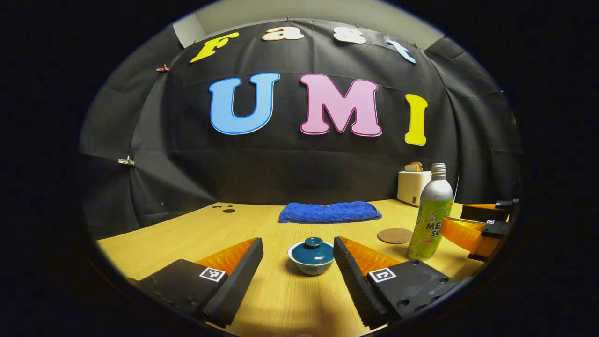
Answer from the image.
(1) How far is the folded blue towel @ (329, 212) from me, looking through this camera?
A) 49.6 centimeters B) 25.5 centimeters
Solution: A)
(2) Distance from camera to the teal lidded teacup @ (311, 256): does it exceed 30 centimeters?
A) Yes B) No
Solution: B)
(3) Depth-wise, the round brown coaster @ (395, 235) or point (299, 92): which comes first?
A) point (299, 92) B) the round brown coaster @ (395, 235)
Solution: B)
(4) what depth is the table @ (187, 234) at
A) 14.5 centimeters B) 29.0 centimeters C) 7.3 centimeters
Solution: B)
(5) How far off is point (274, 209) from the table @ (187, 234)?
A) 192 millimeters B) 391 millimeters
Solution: B)
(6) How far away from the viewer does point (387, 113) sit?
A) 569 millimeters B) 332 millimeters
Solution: A)
